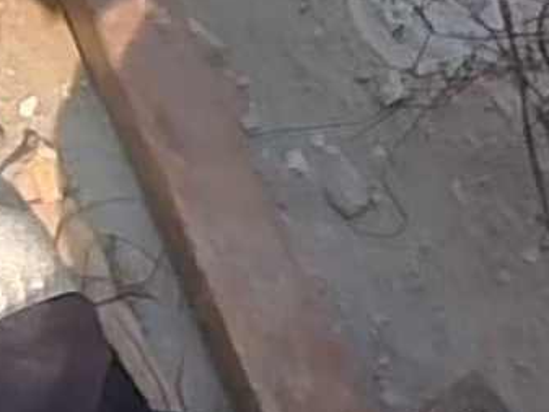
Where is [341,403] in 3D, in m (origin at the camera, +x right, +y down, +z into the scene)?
(0.022, 0.066, 0.386)

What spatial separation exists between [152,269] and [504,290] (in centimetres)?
13.3

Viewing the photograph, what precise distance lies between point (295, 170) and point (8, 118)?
0.369 feet

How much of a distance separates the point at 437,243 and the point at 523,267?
0.03 m

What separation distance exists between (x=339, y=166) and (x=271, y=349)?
3.52 inches

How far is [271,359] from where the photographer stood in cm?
38.4

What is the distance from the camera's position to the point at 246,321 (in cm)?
38.6

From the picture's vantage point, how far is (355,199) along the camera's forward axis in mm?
439

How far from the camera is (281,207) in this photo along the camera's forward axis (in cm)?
43.8

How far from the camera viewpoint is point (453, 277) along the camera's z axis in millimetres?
435

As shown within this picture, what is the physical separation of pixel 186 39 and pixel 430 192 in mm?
111

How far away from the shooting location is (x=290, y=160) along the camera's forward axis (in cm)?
44.3

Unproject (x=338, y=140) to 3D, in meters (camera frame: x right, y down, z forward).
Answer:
(0.024, -0.025, 0.446)

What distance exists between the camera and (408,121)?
1.469 feet

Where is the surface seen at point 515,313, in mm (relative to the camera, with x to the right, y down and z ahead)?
(90, 40, 433)

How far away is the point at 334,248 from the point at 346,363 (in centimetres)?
4.4

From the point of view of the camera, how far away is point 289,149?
444 mm

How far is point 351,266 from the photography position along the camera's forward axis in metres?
0.43
